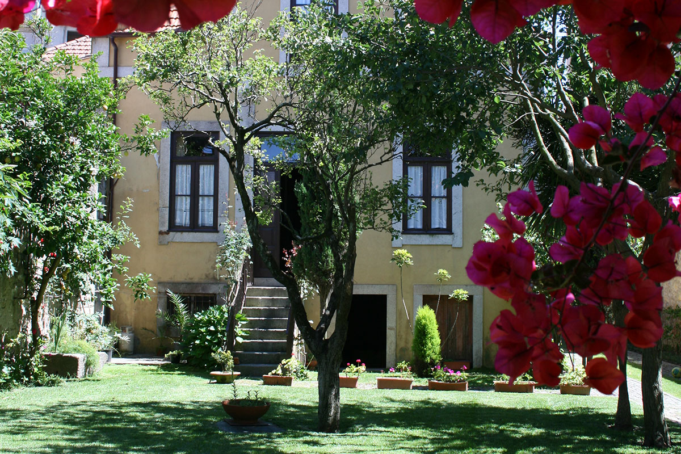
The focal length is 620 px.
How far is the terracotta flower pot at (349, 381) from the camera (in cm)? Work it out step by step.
Opposite edges: (339, 381), (357, 381)
Actual size ≈ 32.0 cm
Apparent size = 357 - 339 = 18 px
Distance from the camera = focal length × actual size / apparent size = 620 × 32.0 / 18 = 1102.2 cm
